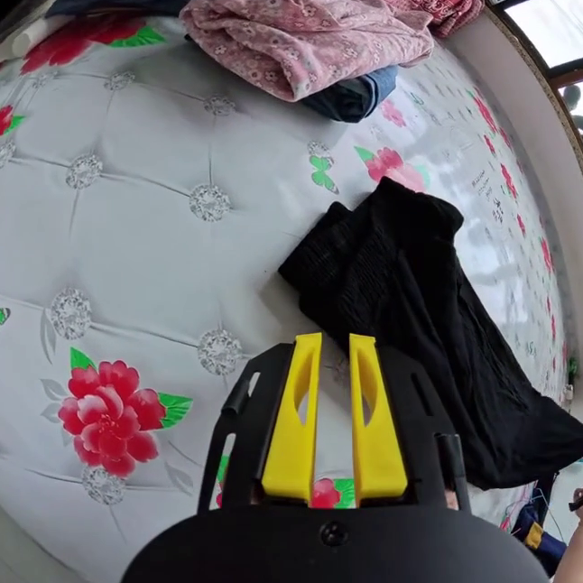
Between the spot at pixel [354, 226] and the spot at pixel [193, 541], the greater distance from the camera belongs to the spot at pixel [354, 226].
In the depth comparison of the spot at pixel [378, 264] and the spot at pixel [288, 535], the closer one is the spot at pixel [288, 535].
Between the spot at pixel [378, 264] and the spot at pixel [553, 270], the distance is 61.7 inches.
The distance between the lens and the spot at pixel [123, 395] is 5.8 inches.
